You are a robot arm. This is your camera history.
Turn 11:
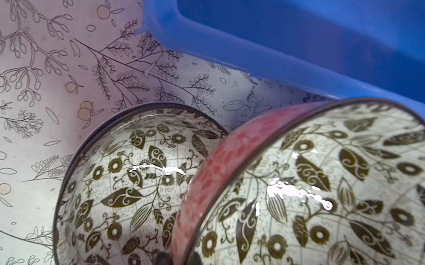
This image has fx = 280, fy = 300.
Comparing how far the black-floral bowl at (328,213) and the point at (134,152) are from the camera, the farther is the point at (134,152).
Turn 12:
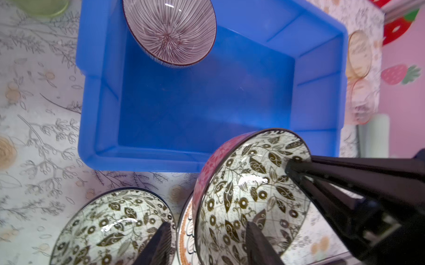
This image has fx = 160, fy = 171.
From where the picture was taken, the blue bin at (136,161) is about 147 mm away.
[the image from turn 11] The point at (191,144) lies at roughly 193 mm from the camera.
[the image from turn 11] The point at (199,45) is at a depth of 117 mm.
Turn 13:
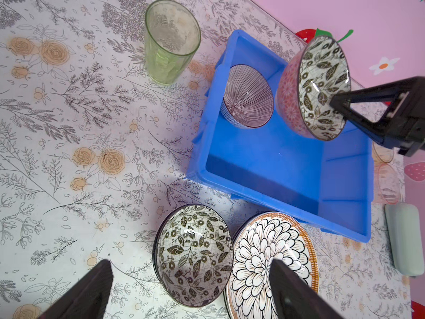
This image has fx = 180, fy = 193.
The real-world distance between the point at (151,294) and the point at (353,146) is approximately 497 mm.
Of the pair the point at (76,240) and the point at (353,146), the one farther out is the point at (353,146).
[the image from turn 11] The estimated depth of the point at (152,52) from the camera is 203 mm.
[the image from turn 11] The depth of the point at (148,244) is 195 mm.
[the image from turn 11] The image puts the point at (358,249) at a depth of 150 mm.
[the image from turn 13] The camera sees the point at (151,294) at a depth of 261 mm.
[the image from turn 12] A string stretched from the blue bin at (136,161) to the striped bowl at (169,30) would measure 190 mm.
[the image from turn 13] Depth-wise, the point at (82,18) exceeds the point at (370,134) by 42 mm.
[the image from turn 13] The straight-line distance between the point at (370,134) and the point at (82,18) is 461 mm.
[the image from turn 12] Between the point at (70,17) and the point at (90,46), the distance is 131 mm.
